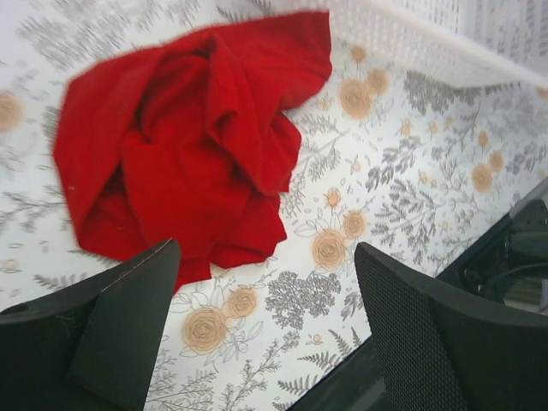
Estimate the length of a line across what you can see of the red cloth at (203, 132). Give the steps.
True size ≈ 17.8 cm
Edges: (177, 39), (240, 263)
Apparent size = sqrt((240 - 177)^2 + (263 - 39)^2) = 233 px
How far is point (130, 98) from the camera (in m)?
0.218
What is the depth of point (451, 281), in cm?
41.8
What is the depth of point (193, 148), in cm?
22.4
